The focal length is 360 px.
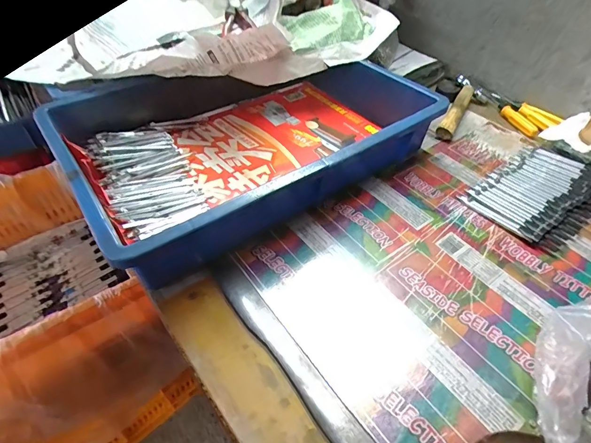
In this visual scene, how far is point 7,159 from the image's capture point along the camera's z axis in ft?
2.348

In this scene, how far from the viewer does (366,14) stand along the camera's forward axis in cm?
55.2

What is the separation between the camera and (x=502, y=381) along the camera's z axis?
0.975ft

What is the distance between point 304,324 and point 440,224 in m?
0.202

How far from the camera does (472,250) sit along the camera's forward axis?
390 millimetres

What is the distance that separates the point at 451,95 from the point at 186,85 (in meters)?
0.407

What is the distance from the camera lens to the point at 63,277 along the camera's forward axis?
2.230 ft

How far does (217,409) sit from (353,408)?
0.350 feet

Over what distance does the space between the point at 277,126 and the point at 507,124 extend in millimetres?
349

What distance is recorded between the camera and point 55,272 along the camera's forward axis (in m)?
0.689

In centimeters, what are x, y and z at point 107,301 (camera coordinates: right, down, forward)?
(-25.0, 10.7, 48.2)

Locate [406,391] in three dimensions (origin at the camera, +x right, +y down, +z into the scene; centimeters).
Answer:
(8.9, 13.6, 29.0)

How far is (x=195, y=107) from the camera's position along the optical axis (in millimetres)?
541

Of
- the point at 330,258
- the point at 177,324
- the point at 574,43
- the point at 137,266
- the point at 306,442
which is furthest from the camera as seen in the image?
the point at 574,43

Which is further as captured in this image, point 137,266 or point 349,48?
point 349,48

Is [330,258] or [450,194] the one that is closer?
[330,258]

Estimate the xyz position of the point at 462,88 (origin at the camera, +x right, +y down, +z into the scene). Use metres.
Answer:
(0.270, -0.215, 0.586)

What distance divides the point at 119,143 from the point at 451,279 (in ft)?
1.401

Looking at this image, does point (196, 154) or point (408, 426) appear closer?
point (408, 426)

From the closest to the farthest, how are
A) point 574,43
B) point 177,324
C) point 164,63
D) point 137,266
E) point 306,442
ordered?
1. point 306,442
2. point 137,266
3. point 177,324
4. point 164,63
5. point 574,43

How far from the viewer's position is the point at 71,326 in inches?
18.58

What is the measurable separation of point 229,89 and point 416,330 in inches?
15.94

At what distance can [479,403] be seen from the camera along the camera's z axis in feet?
0.938
